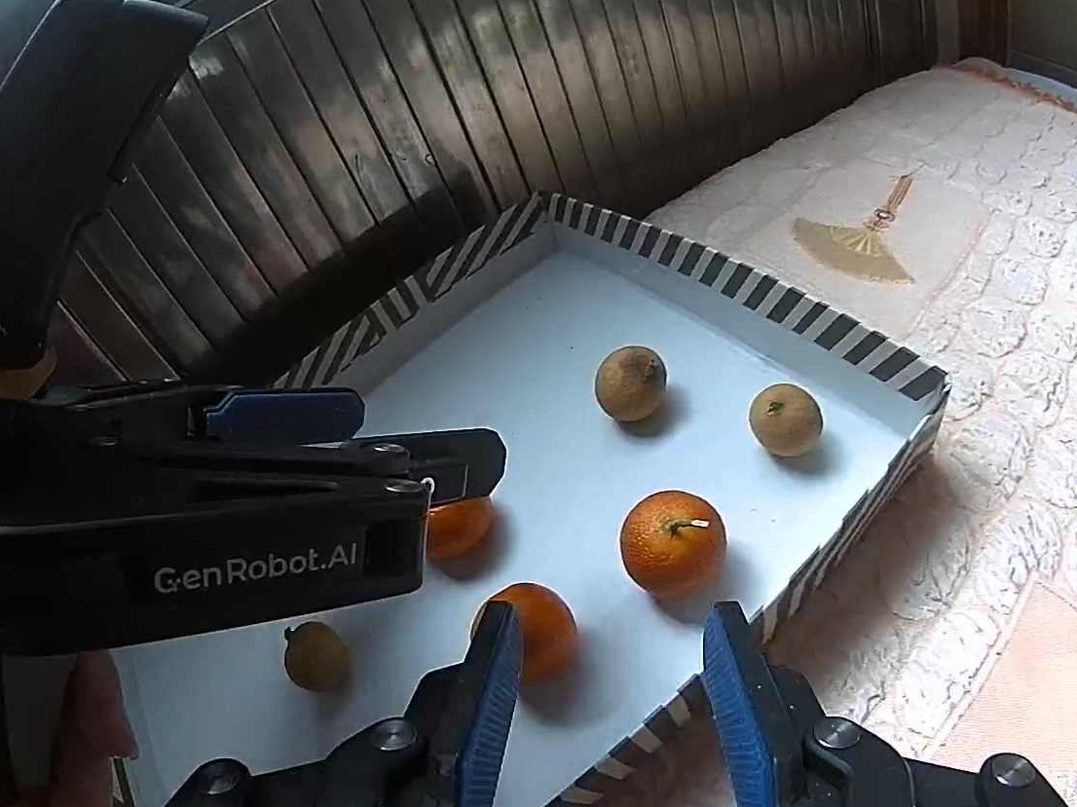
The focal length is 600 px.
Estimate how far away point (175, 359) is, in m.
0.247
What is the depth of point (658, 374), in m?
0.214
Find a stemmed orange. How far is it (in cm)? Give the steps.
Location: (674, 542)
Edges: (623, 565), (722, 522)
Apparent span = √((722 − 623)² + (565 − 522)²) = 108 px
Physical span ≈ 3.1 cm
Depth = focal length × physical span ÷ apparent span = 600 × 3.1 ÷ 108 = 17.2 cm
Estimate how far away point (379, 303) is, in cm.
26.2
